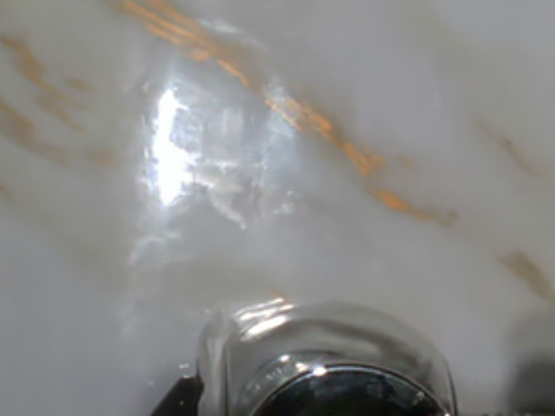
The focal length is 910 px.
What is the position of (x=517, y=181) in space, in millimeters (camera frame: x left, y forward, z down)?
(-75, 295, -8)

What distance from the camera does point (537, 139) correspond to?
0.296 m

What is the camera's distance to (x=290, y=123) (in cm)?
29.1

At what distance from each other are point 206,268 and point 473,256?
8.4cm

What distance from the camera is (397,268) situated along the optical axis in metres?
0.290

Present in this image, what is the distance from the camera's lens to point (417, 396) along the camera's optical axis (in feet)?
0.692

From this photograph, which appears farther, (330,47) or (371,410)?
(330,47)

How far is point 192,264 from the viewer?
0.285 m

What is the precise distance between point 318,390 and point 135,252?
0.317 feet

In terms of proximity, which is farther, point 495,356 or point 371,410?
point 495,356

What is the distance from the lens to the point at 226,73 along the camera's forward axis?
291 mm

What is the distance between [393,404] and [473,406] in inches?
3.49

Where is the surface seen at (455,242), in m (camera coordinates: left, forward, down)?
(-0.056, 0.292, 0.011)

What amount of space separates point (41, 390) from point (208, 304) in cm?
5.9

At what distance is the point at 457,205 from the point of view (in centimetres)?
29.3

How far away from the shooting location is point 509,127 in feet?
0.971

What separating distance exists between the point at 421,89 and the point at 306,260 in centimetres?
6.5

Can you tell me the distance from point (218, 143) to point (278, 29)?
4.1cm

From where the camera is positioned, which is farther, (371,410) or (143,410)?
(143,410)

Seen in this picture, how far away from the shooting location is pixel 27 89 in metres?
0.285

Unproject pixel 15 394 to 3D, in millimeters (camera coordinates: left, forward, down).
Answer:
(82, 277, 59)
